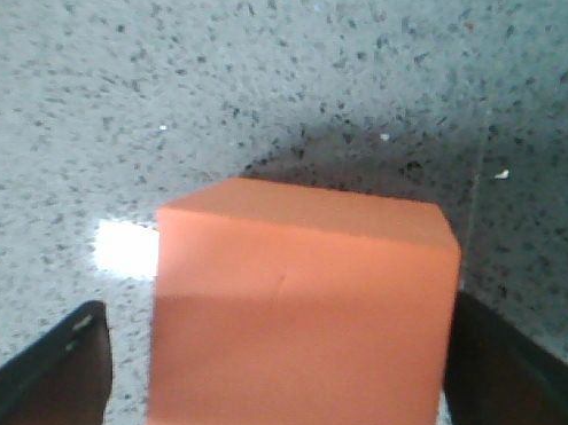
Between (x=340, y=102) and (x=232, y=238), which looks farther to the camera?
(x=340, y=102)

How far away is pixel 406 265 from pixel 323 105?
7.1cm

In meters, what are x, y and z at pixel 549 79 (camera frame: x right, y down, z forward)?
(0.070, -0.035, 0.151)

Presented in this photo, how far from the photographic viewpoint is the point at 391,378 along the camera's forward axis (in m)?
0.109

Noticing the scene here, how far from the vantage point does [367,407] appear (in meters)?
0.111

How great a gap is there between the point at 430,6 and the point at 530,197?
0.194 ft

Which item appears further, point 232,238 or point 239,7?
point 239,7

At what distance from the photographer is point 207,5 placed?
0.162m

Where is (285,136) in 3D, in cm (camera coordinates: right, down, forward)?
(0.0, -2.2, 16.6)

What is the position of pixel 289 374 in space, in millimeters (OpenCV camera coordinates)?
(1, 32, 113)

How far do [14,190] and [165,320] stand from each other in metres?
0.097

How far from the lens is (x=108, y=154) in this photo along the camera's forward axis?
0.576 feet

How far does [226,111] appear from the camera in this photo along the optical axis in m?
0.167

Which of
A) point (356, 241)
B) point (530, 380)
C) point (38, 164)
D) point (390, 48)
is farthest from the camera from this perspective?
point (38, 164)

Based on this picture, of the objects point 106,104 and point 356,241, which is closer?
point 356,241

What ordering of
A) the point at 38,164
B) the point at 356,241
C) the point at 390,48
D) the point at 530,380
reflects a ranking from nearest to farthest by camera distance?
the point at 530,380, the point at 356,241, the point at 390,48, the point at 38,164

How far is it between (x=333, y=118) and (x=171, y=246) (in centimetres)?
7.1

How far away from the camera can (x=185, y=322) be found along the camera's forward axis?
0.115m

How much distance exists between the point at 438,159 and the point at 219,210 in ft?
0.240

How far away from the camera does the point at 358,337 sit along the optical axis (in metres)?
0.109

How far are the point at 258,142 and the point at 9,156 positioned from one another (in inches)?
3.24

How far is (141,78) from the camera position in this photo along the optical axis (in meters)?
0.169

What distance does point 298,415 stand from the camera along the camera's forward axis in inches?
4.49
